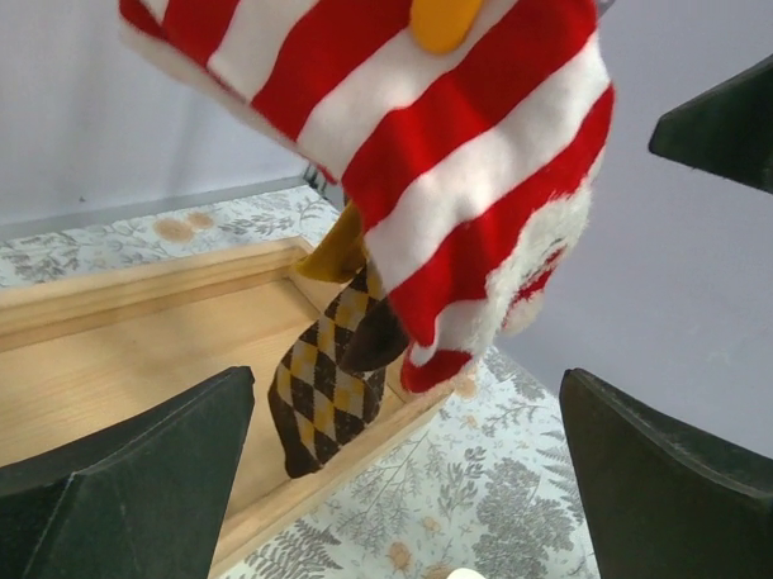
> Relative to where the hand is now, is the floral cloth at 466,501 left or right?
Right for the floral cloth at 466,501.
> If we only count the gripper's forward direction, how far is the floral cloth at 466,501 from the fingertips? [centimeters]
Still 10.6 centimeters.
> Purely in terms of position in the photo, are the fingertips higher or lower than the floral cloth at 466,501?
In the photo, the fingertips appear higher than the floral cloth at 466,501.
